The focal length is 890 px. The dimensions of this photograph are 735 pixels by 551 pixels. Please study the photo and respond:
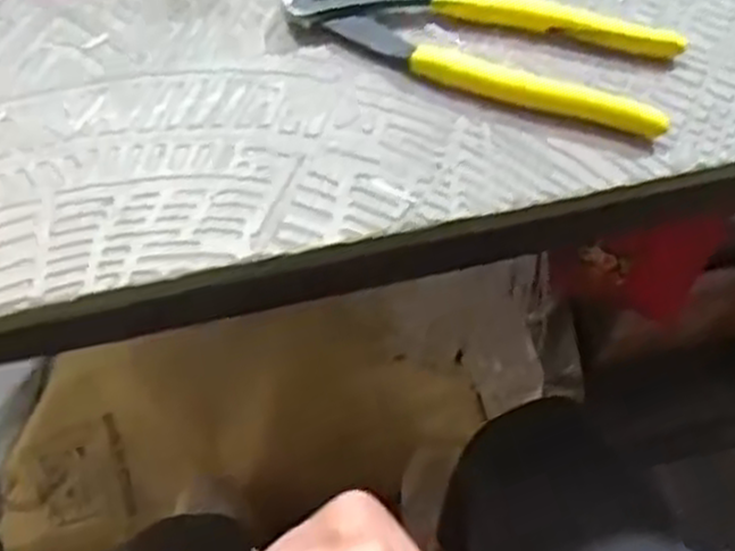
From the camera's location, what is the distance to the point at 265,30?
0.39 metres

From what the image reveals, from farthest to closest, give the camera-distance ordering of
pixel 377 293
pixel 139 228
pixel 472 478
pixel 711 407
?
pixel 711 407, pixel 377 293, pixel 472 478, pixel 139 228

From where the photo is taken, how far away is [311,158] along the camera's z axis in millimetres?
358

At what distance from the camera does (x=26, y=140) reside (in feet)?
1.19

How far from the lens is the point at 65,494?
1012 mm

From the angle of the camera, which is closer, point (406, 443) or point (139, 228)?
point (139, 228)

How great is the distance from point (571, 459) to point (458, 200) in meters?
0.26

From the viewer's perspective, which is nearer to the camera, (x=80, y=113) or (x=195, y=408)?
(x=80, y=113)

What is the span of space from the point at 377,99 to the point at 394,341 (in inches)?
26.43

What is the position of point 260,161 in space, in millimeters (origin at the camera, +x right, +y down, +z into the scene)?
(-42, -45, 357)

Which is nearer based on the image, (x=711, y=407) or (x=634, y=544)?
(x=634, y=544)

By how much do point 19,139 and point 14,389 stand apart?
73.7 centimetres

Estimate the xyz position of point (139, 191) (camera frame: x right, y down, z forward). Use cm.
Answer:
(-8.9, -3.3, 35.2)

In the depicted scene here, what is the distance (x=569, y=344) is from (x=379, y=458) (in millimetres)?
292

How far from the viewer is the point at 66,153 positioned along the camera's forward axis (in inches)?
14.12

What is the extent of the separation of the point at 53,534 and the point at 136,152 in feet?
2.53

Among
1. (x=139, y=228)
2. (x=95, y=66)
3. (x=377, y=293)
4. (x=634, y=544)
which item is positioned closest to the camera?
(x=139, y=228)

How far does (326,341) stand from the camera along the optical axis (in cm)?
105.1

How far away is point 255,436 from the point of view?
106.1 centimetres

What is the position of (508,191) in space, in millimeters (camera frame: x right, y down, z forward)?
(55, -33, 350)

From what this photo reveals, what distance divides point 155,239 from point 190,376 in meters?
0.72

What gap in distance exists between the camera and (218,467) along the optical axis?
1.05m

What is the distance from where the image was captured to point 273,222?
0.34 metres
